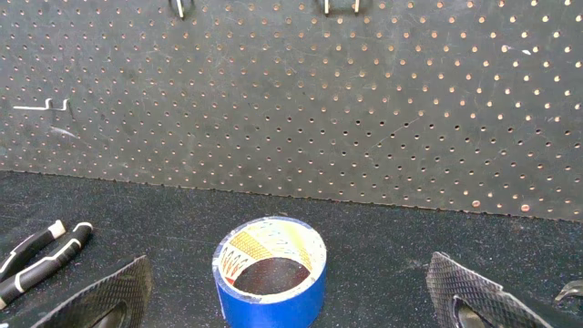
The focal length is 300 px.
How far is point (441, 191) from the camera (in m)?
0.344
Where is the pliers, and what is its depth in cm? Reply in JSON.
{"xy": [19, 278], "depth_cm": 27.5}
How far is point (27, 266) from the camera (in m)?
0.305
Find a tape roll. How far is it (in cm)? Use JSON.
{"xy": [270, 254], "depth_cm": 28.6}
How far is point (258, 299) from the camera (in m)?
0.195
